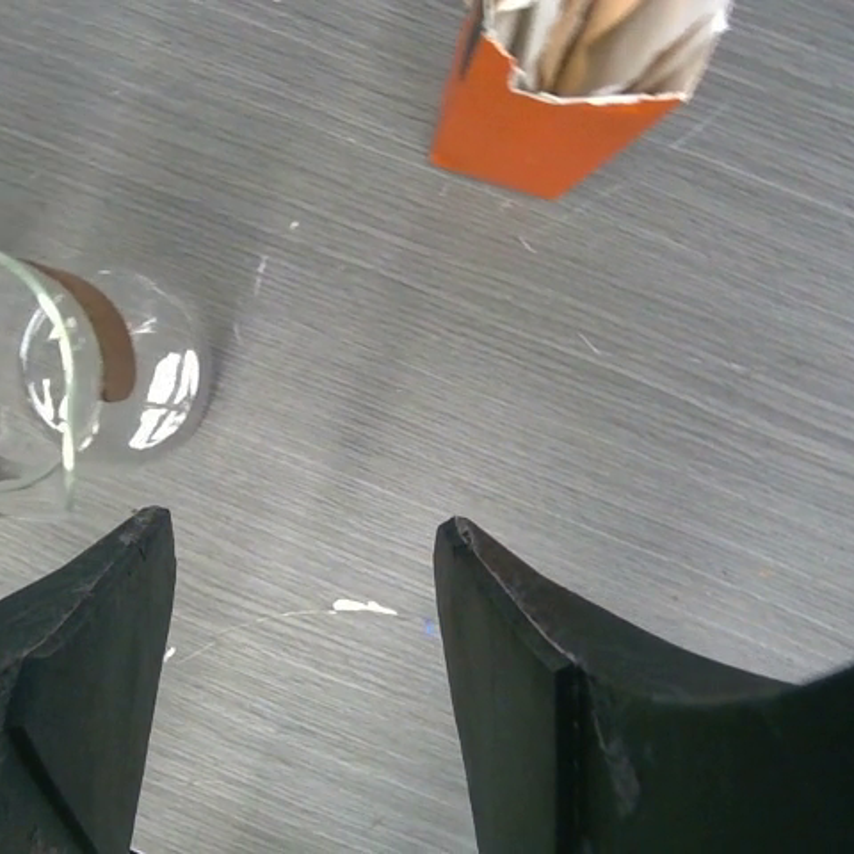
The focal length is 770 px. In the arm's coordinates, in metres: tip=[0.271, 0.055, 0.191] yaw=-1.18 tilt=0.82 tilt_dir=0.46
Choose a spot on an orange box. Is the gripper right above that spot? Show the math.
Orange box: pixel (523, 141)
Where the gripper would land: (340, 456)
Offset right in the picture ≈ 0.061 m
Offset up in the picture ≈ 0.107 m
Picture right, in the arm's axes = (cos(yaw), sin(yaw)) = (cos(-1.18), sin(-1.18)) = (0.381, -0.925)
Picture up, in the arm's axes = (-sin(yaw), cos(yaw)) = (0.925, 0.381)
Move = offset right · picture right + offset up · picture up = 0.061 · (0.381, -0.925) + 0.107 · (0.925, 0.381) = (0.122, -0.016) m
New position = tip + move = (0.271, 0.055) + (0.122, -0.016) = (0.393, 0.039) m
Length of the move = √(0.122² + (-0.016)²) = 0.123 m
Lined up (within 0.02 m)? 0.123 ≥ 0.02, so no
